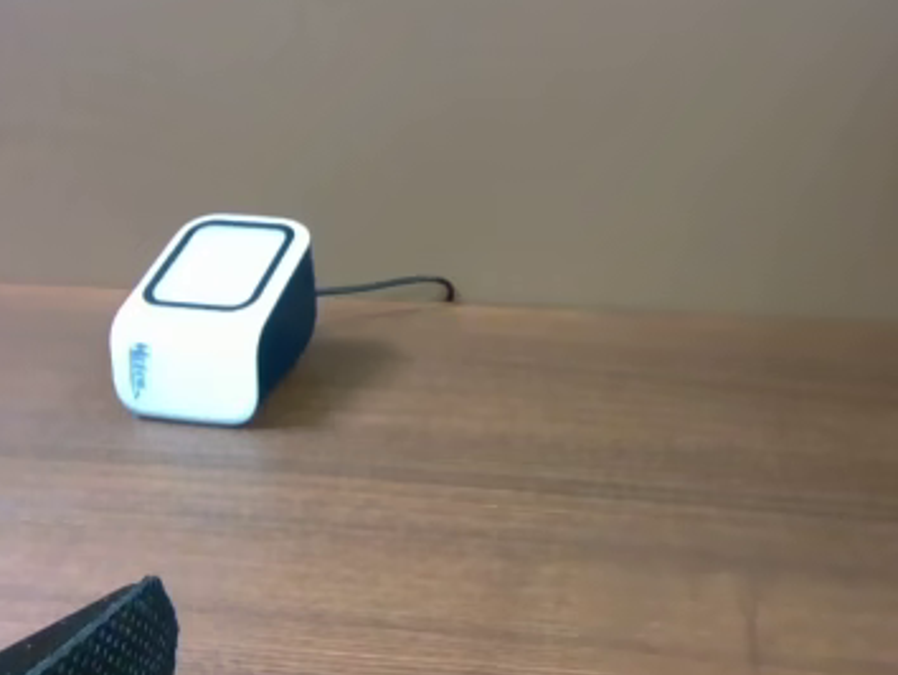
Question: How far to the side of the end effector does the scanner near 216,321 lie (centimetres)?
Answer: 20.1 cm to the left

Question: How far should the end effector advance along its axis to be level with the scanner near 216,321 (centimetres)?
Answer: 34.6 cm

